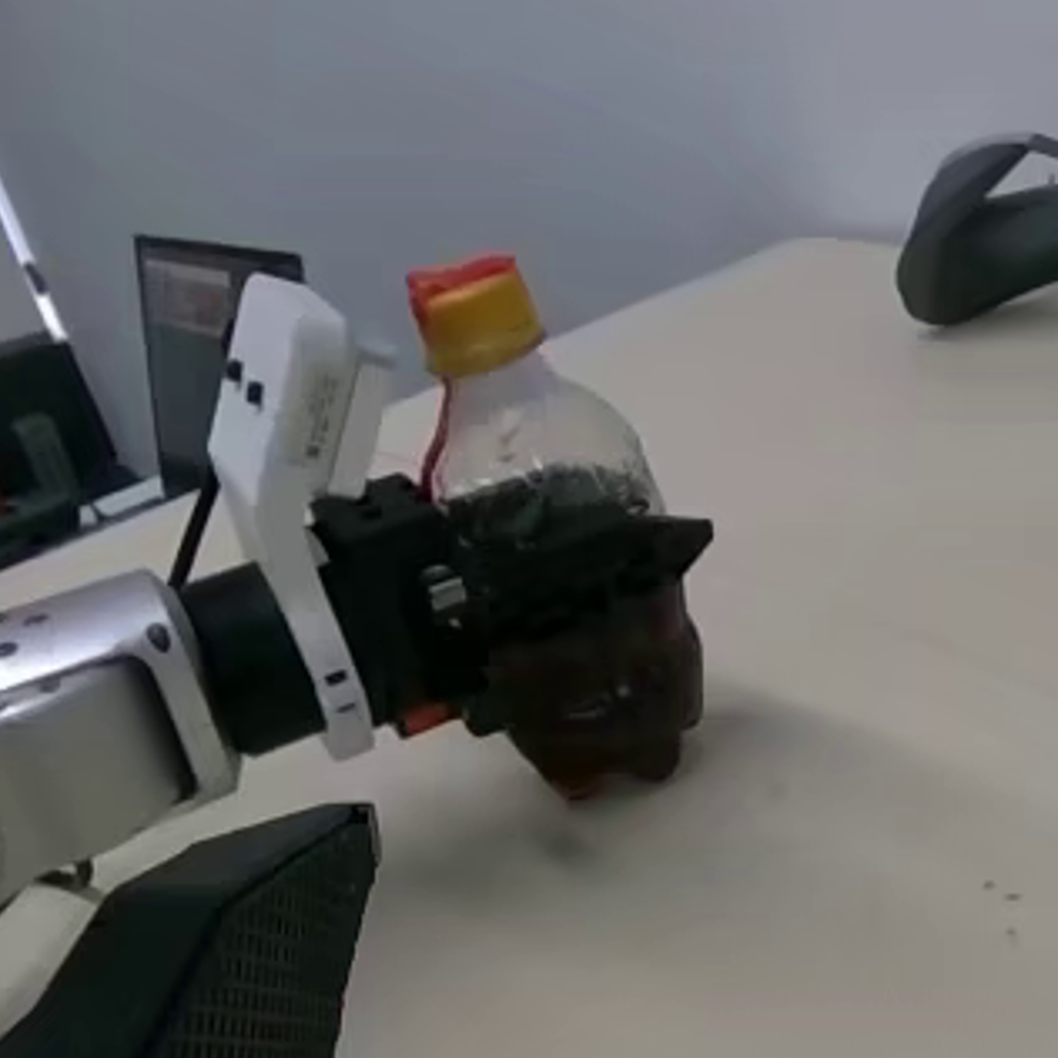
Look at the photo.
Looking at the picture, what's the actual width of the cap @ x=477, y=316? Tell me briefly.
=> Roughly 0.029 m.
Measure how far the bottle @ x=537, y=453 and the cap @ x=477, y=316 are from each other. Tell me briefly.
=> Straight line: 0.037 m.
